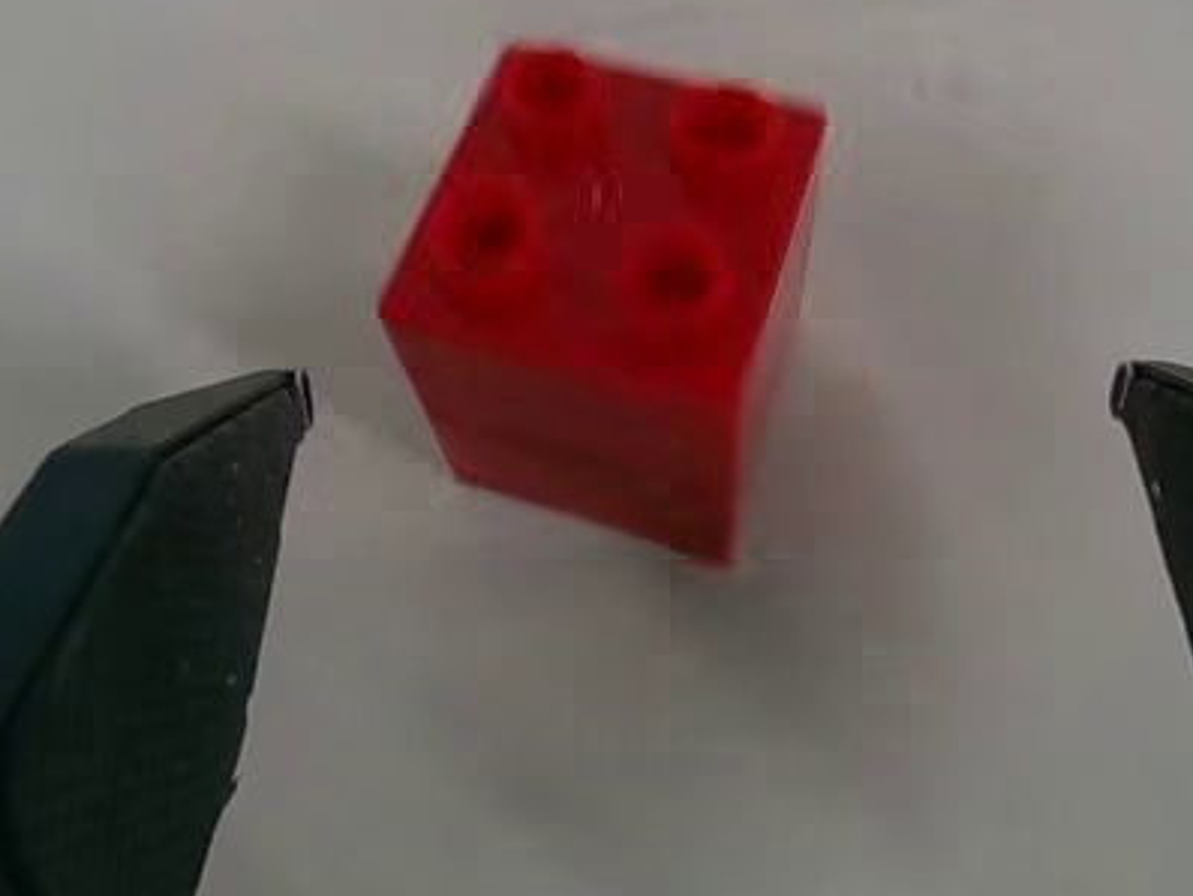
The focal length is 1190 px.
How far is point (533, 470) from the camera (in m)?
0.125
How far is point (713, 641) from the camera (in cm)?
12.6
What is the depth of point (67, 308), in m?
0.149
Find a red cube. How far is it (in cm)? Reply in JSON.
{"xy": [611, 293], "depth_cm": 10.8}
